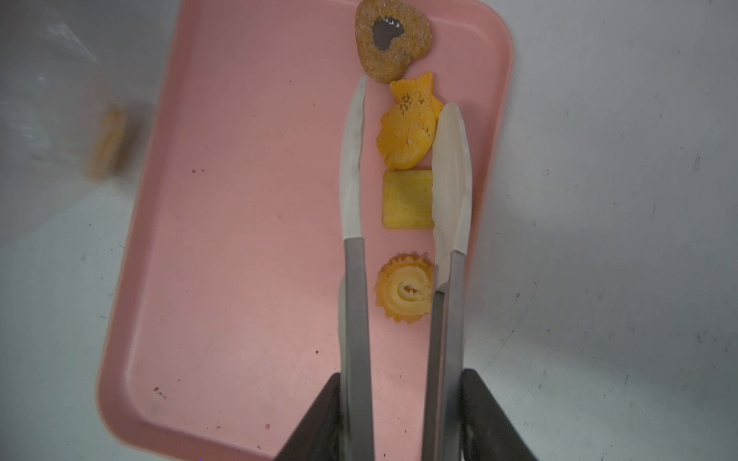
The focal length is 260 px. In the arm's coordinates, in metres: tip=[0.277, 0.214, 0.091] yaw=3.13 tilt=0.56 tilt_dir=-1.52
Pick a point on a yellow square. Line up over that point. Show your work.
Yellow square: pixel (407, 199)
Going straight down, the gripper lands at: (395, 336)
Error right in the image: about 0.007 m
Error up in the image: about 0.079 m
Image right, in the arm's axes = (cos(yaw), sin(yaw)) = (cos(3.13), sin(3.13)) = (-1.000, 0.012)
Image up, in the arm's axes = (-sin(yaw), cos(yaw)) = (-0.012, -1.000)
Move = error right * image right + error up * image up = 0.007 * (-1.000, 0.012) + 0.079 * (-0.012, -1.000) = (-0.008, -0.079) m
Target = tip + move = (0.277, 0.214) + (-0.008, -0.079) = (0.269, 0.135) m
Length of the move = sqrt((-0.008)^2 + (-0.079)^2) = 0.079 m
Lined up already (within 0.02 m)? 0.079 >= 0.02, so no
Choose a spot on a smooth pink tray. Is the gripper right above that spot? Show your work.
Smooth pink tray: pixel (239, 239)
Going straight down, the gripper lands at: (395, 336)
Error right in the image: about -0.107 m
Error up in the image: about 0.057 m
Image right, in the arm's axes = (cos(yaw), sin(yaw)) = (cos(3.13), sin(3.13)) = (-1.000, 0.012)
Image up, in the arm's axes = (-sin(yaw), cos(yaw)) = (-0.012, -1.000)
Move = error right * image right + error up * image up = -0.107 * (-1.000, 0.012) + 0.057 * (-0.012, -1.000) = (0.106, -0.058) m
Target = tip + move = (0.277, 0.214) + (0.106, -0.058) = (0.383, 0.156) m
Length of the move = sqrt(0.106^2 + (-0.058)^2) = 0.121 m
Lined up (within 0.02 m)? 0.121 >= 0.02, so no
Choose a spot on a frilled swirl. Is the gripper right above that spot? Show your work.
Frilled swirl: pixel (403, 292)
Going straight down, the gripper lands at: (395, 336)
Error right in the image: about 0.005 m
Error up in the image: about 0.026 m
Image right, in the arm's axes = (cos(yaw), sin(yaw)) = (cos(3.13), sin(3.13)) = (-1.000, 0.012)
Image up, in the arm's axes = (-sin(yaw), cos(yaw)) = (-0.012, -1.000)
Move = error right * image right + error up * image up = 0.005 * (-1.000, 0.012) + 0.026 * (-0.012, -1.000) = (-0.005, -0.026) m
Target = tip + move = (0.277, 0.214) + (-0.005, -0.026) = (0.272, 0.188) m
Length of the move = sqrt((-0.005)^2 + (-0.026)^2) = 0.026 m
Lined up (within 0.02 m)? 0.026 >= 0.02, so no
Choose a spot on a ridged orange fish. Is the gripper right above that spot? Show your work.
Ridged orange fish: pixel (407, 128)
Going straight down, the gripper lands at: (395, 336)
Error right in the image: about 0.007 m
Error up in the image: about 0.121 m
Image right, in the arm's axes = (cos(yaw), sin(yaw)) = (cos(3.13), sin(3.13)) = (-1.000, 0.012)
Image up, in the arm's axes = (-sin(yaw), cos(yaw)) = (-0.012, -1.000)
Move = error right * image right + error up * image up = 0.007 * (-1.000, 0.012) + 0.121 * (-0.012, -1.000) = (-0.008, -0.121) m
Target = tip + move = (0.277, 0.214) + (-0.008, -0.121) = (0.269, 0.093) m
Length of the move = sqrt((-0.008)^2 + (-0.121)^2) = 0.121 m
Lined up (within 0.02 m)? 0.121 >= 0.02, so no
